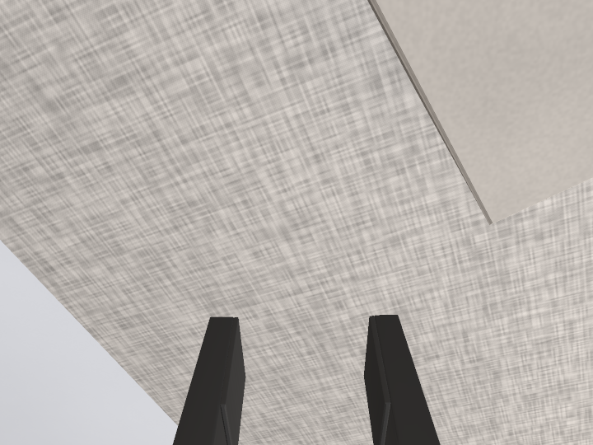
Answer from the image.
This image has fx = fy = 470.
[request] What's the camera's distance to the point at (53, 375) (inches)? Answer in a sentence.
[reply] I'd say 8.4 inches.
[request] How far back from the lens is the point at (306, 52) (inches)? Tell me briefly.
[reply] 4.9 inches or so.
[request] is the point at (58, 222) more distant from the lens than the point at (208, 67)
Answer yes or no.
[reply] Yes
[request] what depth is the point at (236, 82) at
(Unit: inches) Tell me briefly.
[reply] 5.1 inches from the camera.
